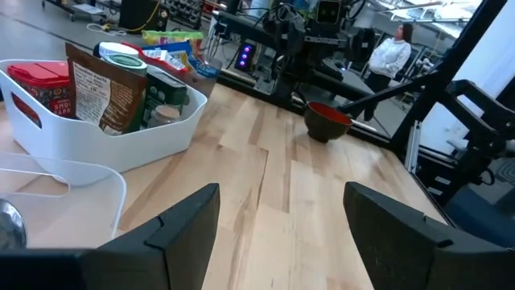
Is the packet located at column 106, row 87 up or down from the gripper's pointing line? Up.
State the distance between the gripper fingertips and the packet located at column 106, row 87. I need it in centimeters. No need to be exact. 24 centimetres.
